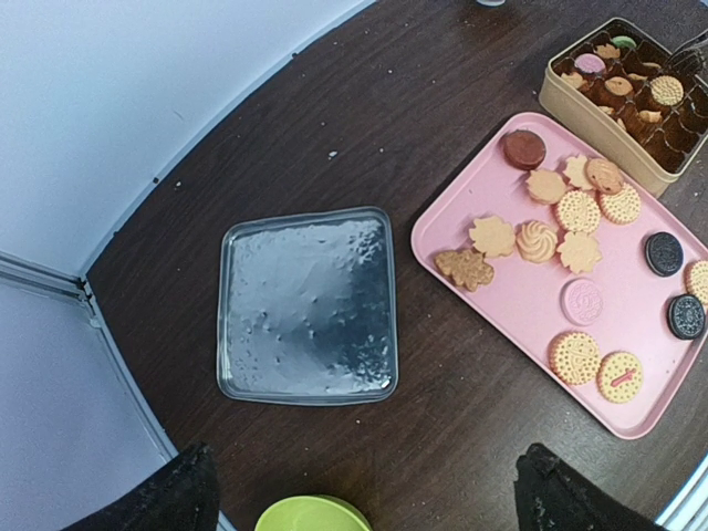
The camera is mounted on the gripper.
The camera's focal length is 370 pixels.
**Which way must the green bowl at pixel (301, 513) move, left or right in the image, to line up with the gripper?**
right

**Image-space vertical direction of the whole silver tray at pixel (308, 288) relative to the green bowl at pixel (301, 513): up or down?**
up

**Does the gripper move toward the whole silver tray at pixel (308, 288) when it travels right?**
No.

